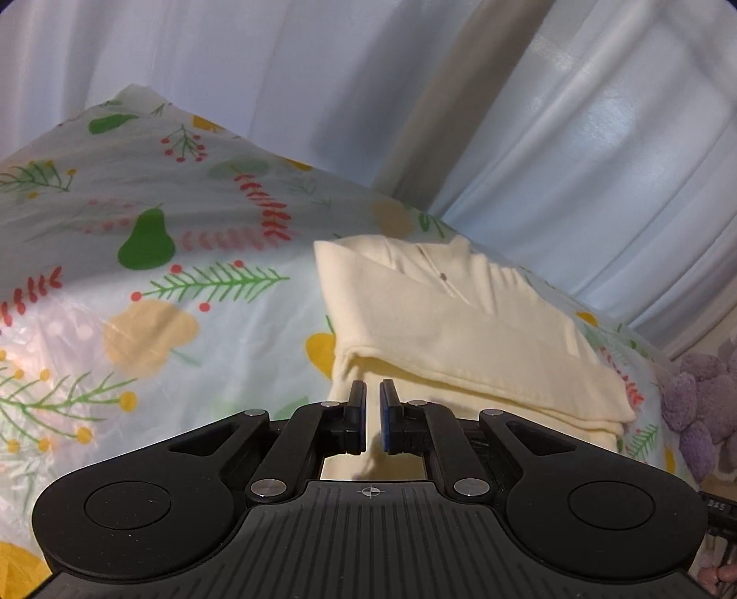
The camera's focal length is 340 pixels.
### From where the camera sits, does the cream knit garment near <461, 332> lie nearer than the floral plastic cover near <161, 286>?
nope

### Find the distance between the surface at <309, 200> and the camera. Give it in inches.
Estimated at 16.2 in.

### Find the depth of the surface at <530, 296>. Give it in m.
Looks like 0.483 m.

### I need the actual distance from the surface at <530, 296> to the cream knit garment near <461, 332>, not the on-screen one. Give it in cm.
roughly 20.0 cm

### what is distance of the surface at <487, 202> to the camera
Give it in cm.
Maybe 51.9 cm.

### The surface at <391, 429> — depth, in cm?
Depth: 9.7 cm.

